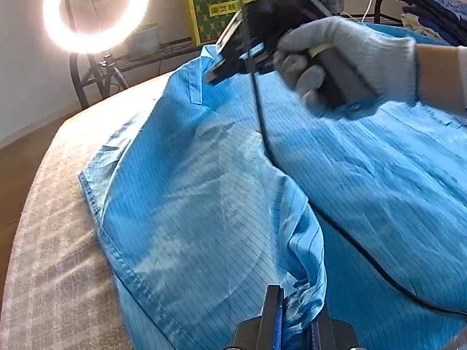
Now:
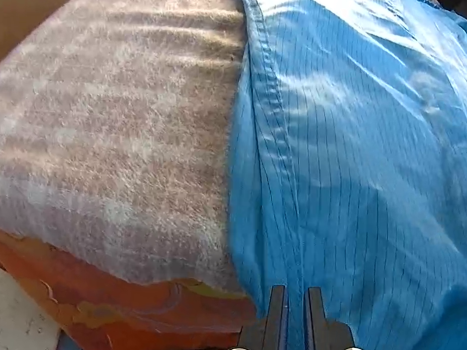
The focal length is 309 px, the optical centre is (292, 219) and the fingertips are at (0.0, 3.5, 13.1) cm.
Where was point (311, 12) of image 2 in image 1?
[125, 188]
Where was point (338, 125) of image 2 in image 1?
[185, 273]
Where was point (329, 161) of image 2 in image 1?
[193, 302]
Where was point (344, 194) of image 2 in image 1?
[212, 314]
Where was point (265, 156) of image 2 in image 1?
[165, 331]
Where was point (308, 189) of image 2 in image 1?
[193, 329]
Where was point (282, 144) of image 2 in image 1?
[165, 315]
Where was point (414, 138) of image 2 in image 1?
[242, 216]
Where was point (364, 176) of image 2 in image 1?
[218, 294]
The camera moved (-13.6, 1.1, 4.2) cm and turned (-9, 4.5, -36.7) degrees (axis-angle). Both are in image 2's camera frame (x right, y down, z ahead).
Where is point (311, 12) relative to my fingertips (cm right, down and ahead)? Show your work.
Same point in image 1: (125, 188)
Lens distortion: too large to triangulate
Depth ≈ 25.1 cm
Right of the camera ≈ 1.8 cm
Down from the camera ≈ -20.1 cm
Offset = (right, down, depth) − fingertips = (1.8, -20.1, 25.1) − (0.0, 3.5, 13.1) = (1.8, -23.6, 12.0) cm
Between the fingers? no
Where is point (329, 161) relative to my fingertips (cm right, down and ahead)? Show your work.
Same point in image 1: (193, 302)
Lens distortion: too large to triangulate
Depth ≈ 17.6 cm
Right of the camera = (x − centre x) × depth ÷ focal length = (329 − 292) × 17.6 ÷ 309 = 2.1 cm
Down from the camera = (y − centre y) × depth ÷ focal length = (161 − 219) × 17.6 ÷ 309 = -3.3 cm
Offset = (right, down, depth) − fingertips = (2.1, -3.3, 17.6) − (0.0, 3.5, 13.1) = (2.1, -6.8, 4.5) cm
Between the fingers? no
